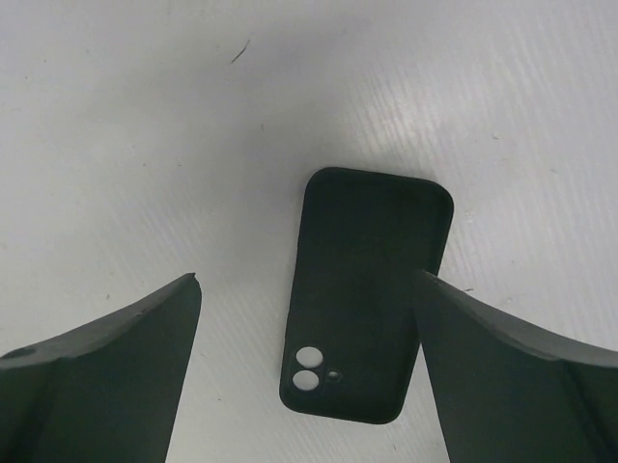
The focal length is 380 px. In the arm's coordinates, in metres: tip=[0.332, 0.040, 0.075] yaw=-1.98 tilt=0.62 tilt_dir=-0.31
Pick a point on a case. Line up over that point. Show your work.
Case: pixel (367, 290)
Spot straight below the gripper: (315, 239)
Gap right in the image ≈ 0.030 m
Gap up in the image ≈ -0.031 m
Image right, in the arm's axes = (cos(yaw), sin(yaw)) = (cos(-1.98), sin(-1.98)) = (-0.398, -0.917)
Image up, in the arm's axes = (-sin(yaw), cos(yaw)) = (0.917, -0.398)
Move = gap right × image right + gap up × image up = 0.030 × (-0.398, -0.917) + (-0.031) × (0.917, -0.398) = (-0.040, -0.015) m
Goal = tip + move = (0.332, 0.040) + (-0.040, -0.015) = (0.292, 0.025) m
Distance to move = √((-0.040)² + (-0.015)²) = 0.043 m
Lined up already (within 0.02 m)? 0.043 ≥ 0.02, so no
